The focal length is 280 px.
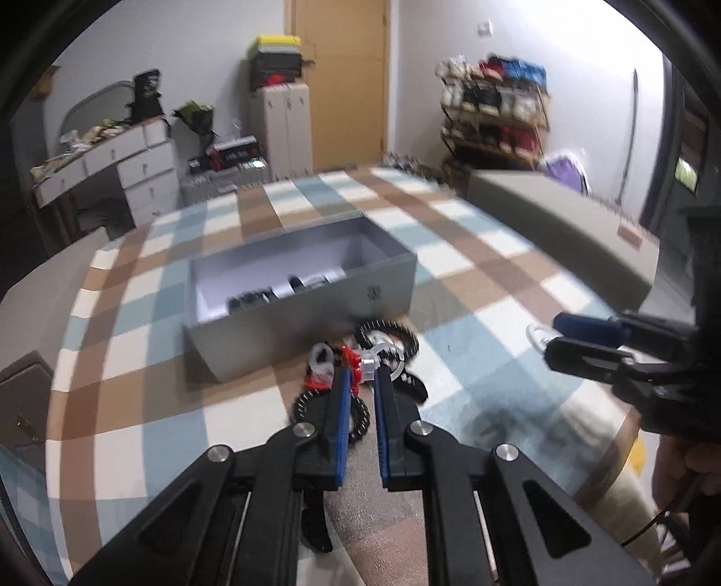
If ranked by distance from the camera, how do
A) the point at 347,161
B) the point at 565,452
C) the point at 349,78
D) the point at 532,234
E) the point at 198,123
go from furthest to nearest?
1. the point at 347,161
2. the point at 349,78
3. the point at 198,123
4. the point at 532,234
5. the point at 565,452

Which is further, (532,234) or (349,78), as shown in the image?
(349,78)

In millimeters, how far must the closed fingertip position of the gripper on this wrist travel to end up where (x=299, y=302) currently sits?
81

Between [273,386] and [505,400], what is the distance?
0.181 metres

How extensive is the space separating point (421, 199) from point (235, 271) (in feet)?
1.225

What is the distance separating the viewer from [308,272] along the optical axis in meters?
0.290

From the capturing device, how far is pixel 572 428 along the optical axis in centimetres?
16.1

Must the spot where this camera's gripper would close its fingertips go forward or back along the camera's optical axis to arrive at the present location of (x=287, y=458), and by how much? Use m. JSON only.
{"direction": "back", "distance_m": 0.064}

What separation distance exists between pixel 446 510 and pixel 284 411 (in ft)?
0.517

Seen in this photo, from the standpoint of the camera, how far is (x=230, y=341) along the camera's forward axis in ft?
0.580

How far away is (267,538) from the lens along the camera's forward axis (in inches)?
1.57

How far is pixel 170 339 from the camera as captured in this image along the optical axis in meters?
0.228

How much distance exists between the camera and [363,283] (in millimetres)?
207

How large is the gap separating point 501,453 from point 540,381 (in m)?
0.178

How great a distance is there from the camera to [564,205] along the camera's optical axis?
416 mm

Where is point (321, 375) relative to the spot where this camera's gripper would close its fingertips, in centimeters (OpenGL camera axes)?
(-2.7, -1.2, -5.7)

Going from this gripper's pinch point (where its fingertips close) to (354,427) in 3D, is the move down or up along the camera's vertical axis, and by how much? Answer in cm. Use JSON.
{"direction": "down", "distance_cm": 4.4}

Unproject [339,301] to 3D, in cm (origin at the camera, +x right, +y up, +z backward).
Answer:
(-1.6, 0.5, -20.6)

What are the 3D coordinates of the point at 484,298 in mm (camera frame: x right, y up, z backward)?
(132, 10, -277)

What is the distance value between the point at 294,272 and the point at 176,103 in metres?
1.959

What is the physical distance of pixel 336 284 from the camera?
0.194m

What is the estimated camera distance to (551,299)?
0.914ft

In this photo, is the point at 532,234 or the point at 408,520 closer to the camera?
the point at 408,520

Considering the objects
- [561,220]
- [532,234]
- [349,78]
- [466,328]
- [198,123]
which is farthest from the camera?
[349,78]

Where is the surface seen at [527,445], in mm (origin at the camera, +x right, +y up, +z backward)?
(121, -100, -158)

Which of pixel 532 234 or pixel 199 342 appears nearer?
pixel 199 342

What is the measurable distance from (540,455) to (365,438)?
5.18 inches
